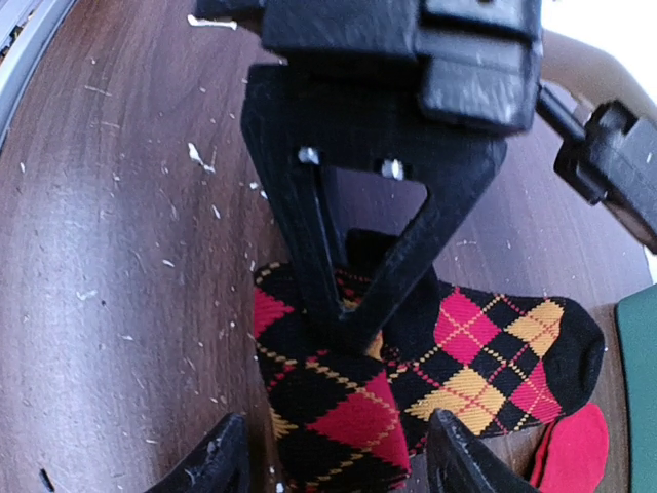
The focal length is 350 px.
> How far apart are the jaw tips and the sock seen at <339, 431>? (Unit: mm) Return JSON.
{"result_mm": 1}
